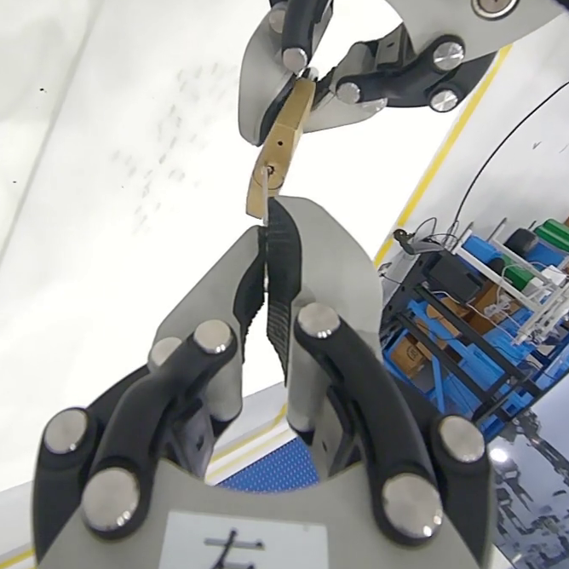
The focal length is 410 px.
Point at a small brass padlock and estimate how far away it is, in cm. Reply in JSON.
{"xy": [284, 131], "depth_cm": 13.9}
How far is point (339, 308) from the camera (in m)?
0.09
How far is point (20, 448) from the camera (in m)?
0.42
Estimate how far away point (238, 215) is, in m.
0.37
